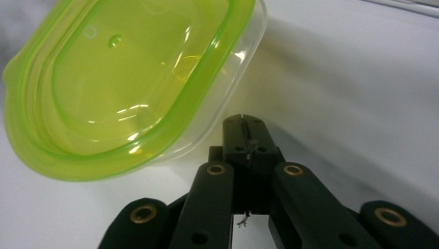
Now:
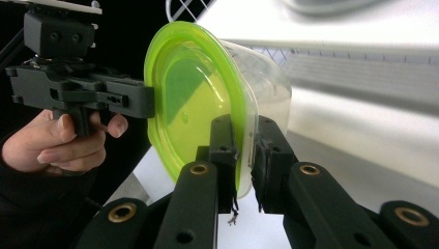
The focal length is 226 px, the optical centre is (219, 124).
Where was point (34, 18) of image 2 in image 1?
out of view
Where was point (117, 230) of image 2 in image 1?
on the gripper
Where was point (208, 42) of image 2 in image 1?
out of view
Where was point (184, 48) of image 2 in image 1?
out of view
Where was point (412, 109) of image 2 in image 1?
out of view
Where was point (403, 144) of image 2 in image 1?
out of view
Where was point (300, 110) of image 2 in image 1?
out of view
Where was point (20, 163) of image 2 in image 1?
out of view
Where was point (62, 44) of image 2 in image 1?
out of view
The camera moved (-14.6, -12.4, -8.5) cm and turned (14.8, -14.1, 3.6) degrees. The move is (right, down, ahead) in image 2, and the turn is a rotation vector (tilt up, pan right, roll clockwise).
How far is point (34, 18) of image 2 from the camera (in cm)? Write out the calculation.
Match in image 1: out of view, so can't triangulate
Depth by eye ≈ 18.6 cm
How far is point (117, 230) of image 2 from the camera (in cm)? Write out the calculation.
Match in image 1: it moves with the camera, so can't triangulate
Depth by eye ≈ 4.8 cm
